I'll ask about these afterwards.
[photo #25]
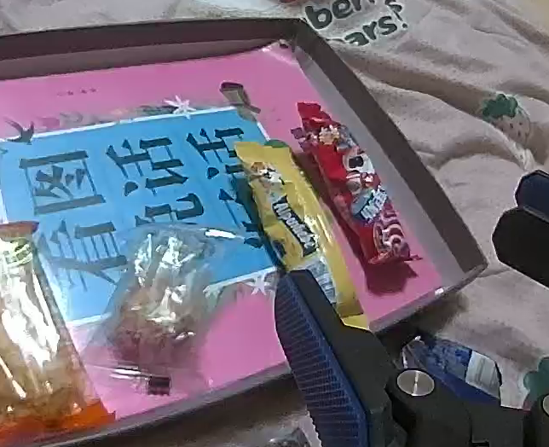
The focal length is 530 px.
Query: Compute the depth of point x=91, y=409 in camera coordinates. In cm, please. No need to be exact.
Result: 18 cm
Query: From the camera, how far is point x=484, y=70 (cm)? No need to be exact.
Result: 44 cm
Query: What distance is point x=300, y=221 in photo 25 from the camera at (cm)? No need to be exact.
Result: 27 cm
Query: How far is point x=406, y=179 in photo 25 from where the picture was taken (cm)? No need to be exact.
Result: 33 cm
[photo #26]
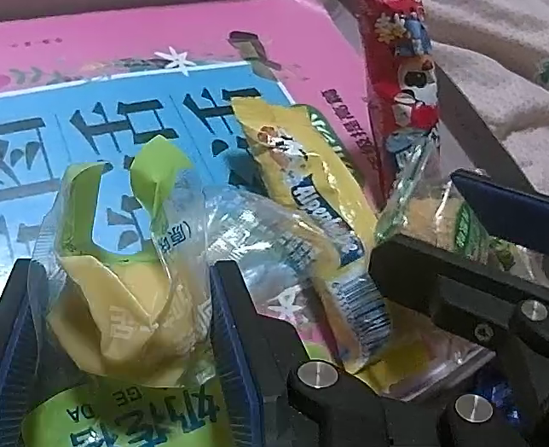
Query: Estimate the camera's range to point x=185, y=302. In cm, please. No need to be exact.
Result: 10 cm
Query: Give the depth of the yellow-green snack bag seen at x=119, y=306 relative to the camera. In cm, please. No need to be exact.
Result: 10 cm
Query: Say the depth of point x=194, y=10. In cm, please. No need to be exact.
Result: 26 cm
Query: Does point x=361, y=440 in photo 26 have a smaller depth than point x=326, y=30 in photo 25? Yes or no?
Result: Yes
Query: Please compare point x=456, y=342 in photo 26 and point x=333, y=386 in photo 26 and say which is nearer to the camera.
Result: Point x=333, y=386 in photo 26
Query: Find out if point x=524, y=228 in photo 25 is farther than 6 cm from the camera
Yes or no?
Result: Yes
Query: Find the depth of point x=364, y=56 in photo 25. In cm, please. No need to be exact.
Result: 40 cm
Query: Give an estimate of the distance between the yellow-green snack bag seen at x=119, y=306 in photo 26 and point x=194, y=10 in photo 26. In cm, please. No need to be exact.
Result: 20 cm
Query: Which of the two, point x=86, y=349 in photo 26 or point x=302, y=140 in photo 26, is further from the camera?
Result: Point x=302, y=140 in photo 26
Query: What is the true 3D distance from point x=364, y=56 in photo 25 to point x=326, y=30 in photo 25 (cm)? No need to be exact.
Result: 5 cm
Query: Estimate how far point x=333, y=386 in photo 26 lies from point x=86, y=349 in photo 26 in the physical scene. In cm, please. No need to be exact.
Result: 5 cm
